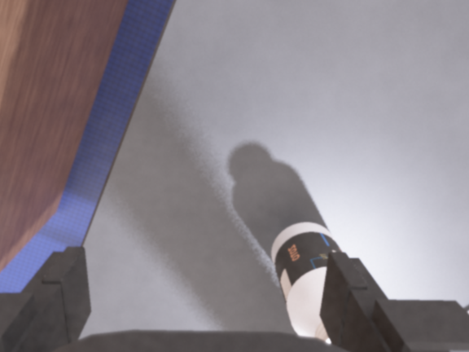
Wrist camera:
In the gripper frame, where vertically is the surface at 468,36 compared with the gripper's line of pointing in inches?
Offset is 3.1 in up.
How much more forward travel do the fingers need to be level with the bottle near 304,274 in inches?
It's 3.8 in.
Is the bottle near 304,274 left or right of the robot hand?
Right, that's it.
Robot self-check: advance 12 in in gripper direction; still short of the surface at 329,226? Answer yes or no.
No
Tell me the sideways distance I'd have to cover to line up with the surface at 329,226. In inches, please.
Just about 3.5 in right.
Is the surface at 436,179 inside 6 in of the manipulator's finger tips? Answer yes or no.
No
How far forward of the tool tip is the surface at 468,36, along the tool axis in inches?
Something like 6.1 in.
